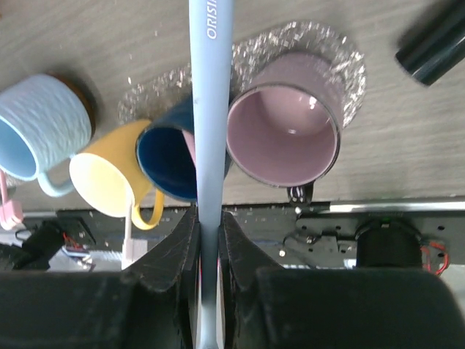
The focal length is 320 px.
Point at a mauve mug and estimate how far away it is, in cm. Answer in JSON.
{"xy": [285, 114], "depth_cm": 32.0}
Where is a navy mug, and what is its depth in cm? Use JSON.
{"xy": [162, 152], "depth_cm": 33.5}
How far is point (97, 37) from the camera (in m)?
0.351
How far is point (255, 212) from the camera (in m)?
0.420
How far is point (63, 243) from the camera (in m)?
0.652
